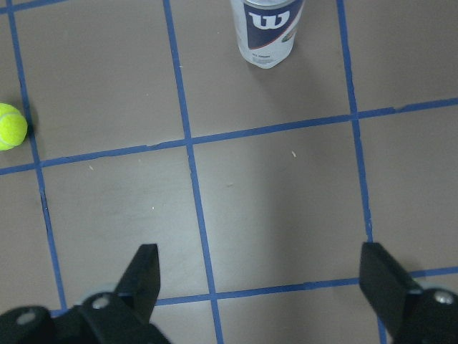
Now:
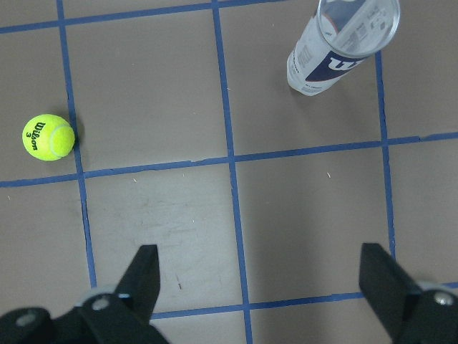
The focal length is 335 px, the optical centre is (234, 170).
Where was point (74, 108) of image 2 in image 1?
[27, 96]
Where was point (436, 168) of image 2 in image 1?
[414, 142]
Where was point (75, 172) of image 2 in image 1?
[32, 161]
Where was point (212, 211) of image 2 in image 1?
[171, 197]
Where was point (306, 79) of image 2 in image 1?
[249, 46]
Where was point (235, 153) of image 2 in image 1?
[192, 135]
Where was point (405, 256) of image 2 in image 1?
[382, 239]
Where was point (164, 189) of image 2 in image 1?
[121, 176]
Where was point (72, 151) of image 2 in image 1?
[27, 140]
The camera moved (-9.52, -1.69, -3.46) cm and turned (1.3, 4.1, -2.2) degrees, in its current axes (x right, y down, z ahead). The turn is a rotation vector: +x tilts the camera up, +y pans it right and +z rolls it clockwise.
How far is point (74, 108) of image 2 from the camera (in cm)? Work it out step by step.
Same point in image 1: (27, 96)
Lens distortion: small
Without the rotation = (27, 96) rotated by (-1.3, -4.1, 2.2) degrees = (-3, 92)
Disparity in x = -3 − 74 = -77 px
Pixels from centre = -3 − 234 = -237 px
Depth = (focal length × move right − pixels from centre × move ahead) ÷ disparity = (335 × (-9.52) − (-237) × (-3.46)) ÷ (-77) = (-3189.2 − 820.02) ÷ (-77) = -4009.22 ÷ (-77) = 52.1 cm
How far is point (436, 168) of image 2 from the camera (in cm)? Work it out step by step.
Same point in image 1: (414, 142)
Lens distortion: small
Without the rotation = (414, 142) rotated by (-1.3, -4.1, 2.2) degrees = (385, 157)
Disparity in x = 385 − 436 = -51 px
Pixels from centre = 385 − 234 = 151 px
Depth = (focal length × move right − pixels from centre × move ahead) ÷ disparity = (335 × (-9.52) − 151 × (-3.46)) ÷ (-51) = (-3189.2 − (-522.46)) ÷ (-51) = -2666.74 ÷ (-51) = 52.3 cm
